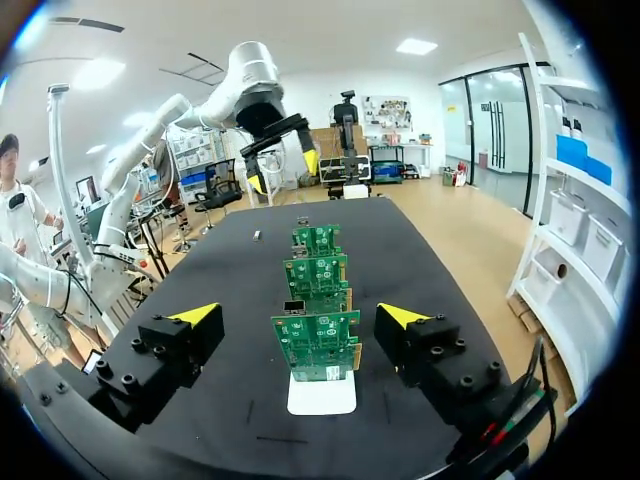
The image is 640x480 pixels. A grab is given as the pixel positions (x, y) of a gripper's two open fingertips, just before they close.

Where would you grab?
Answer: [[266, 331], [373, 332]]

